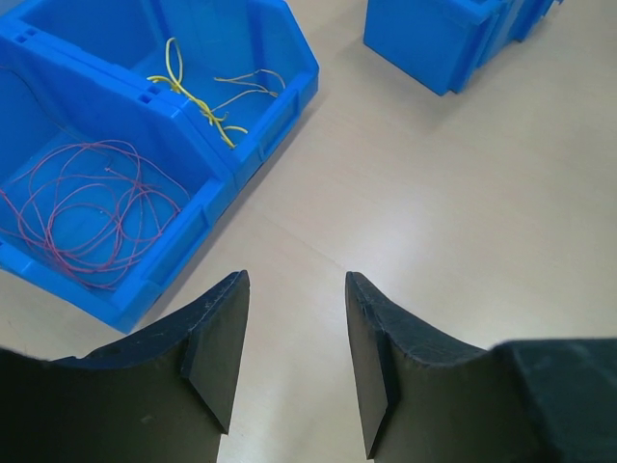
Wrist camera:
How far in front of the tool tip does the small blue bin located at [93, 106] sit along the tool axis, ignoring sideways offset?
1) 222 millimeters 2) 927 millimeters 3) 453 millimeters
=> 1) 222 millimeters
